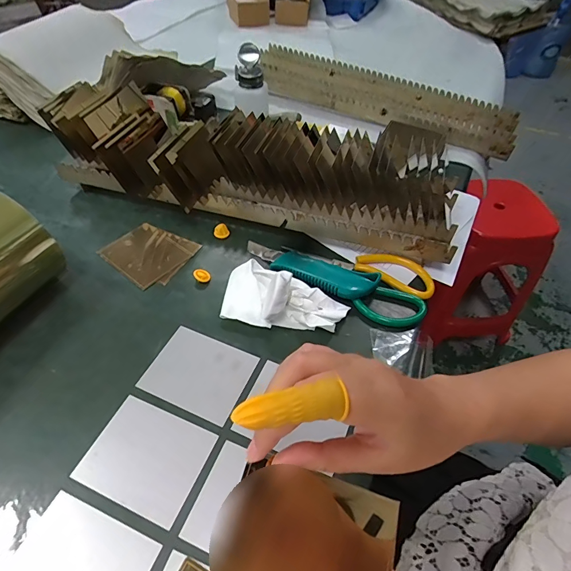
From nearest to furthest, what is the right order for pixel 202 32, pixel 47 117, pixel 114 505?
pixel 114 505 → pixel 47 117 → pixel 202 32

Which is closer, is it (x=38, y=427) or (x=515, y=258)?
(x=38, y=427)

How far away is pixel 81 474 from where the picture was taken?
0.317 m

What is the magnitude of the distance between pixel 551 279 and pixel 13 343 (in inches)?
65.90

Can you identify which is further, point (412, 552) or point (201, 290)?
point (201, 290)

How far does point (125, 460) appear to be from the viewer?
12.92 inches

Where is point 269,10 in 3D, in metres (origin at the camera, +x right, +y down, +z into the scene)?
(-0.043, -0.756, 1.026)

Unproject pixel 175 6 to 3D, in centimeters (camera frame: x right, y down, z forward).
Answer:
(-34.5, -87.5, 117.3)

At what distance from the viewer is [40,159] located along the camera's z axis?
2.053 feet

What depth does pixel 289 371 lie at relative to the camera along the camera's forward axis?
8.81 inches

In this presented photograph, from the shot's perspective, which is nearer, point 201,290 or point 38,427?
point 38,427

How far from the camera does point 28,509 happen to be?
301 mm

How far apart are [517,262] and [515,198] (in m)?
0.177

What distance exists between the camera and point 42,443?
1.086 ft

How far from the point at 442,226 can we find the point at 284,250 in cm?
20.4

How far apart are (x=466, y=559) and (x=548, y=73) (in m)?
2.158

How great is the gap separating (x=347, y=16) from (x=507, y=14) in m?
0.406

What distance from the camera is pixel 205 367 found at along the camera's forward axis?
0.389 m

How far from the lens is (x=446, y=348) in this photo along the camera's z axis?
4.089 ft

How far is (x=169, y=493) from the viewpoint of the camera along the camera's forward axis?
312 mm

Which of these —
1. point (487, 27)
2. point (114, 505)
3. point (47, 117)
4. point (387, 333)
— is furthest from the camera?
point (487, 27)

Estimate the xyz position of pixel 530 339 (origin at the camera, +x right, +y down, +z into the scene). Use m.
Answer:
(0.833, 0.184, 1.271)

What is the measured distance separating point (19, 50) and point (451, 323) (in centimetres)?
120.7
